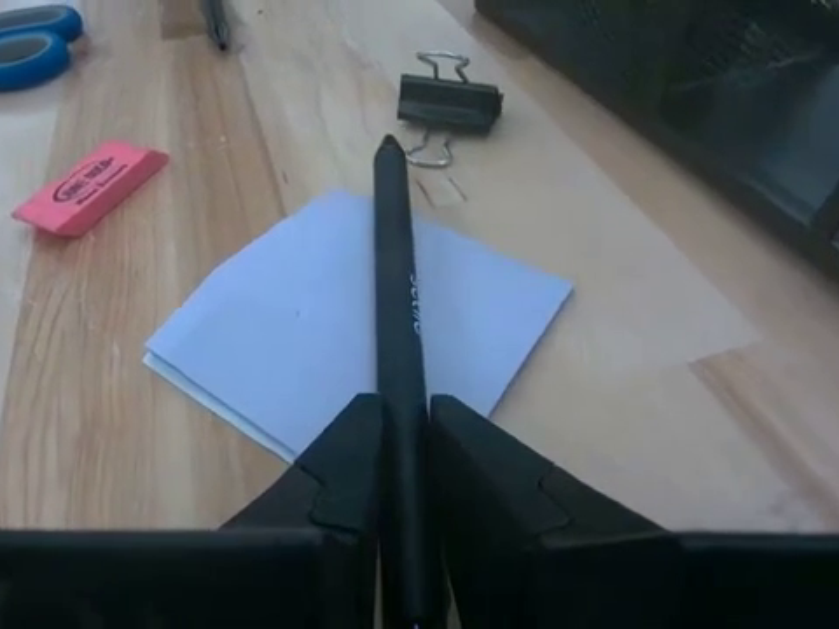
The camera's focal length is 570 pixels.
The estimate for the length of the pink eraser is 0.044 m.
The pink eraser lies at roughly 0.174 m from the camera.
